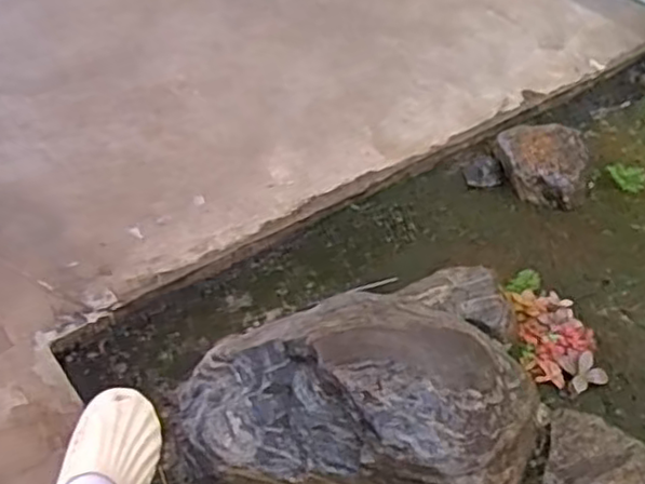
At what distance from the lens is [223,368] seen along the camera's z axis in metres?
1.15

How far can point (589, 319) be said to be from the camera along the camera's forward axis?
4.410 feet

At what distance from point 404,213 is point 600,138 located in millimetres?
543

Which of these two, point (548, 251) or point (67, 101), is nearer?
point (548, 251)

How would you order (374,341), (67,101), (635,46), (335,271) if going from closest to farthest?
(374,341), (335,271), (67,101), (635,46)

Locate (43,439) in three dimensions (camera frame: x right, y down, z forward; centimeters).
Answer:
(-43.4, 30.7, 114.8)

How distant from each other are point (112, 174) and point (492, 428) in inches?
36.73

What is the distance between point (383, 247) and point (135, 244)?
0.50 metres

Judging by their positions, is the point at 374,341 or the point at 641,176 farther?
the point at 641,176

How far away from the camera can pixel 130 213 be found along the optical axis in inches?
58.12

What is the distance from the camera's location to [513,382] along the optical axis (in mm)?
1155

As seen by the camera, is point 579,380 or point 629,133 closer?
point 579,380

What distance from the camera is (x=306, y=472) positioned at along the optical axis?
1063 millimetres

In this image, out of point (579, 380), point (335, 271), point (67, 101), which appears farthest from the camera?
point (67, 101)

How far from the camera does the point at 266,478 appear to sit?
1087mm

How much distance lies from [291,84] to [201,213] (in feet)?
1.58

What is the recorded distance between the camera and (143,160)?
5.185 ft

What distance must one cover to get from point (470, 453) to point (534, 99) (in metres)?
1.08

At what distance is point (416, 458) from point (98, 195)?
0.87 m

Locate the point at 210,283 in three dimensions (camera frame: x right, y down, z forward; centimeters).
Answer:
(-21.6, 8.0, 140.8)

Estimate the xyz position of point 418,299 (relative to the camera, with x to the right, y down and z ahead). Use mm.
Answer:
(170, 102, 1275)

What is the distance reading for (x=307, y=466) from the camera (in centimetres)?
106.3

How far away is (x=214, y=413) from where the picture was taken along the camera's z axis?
112.6cm
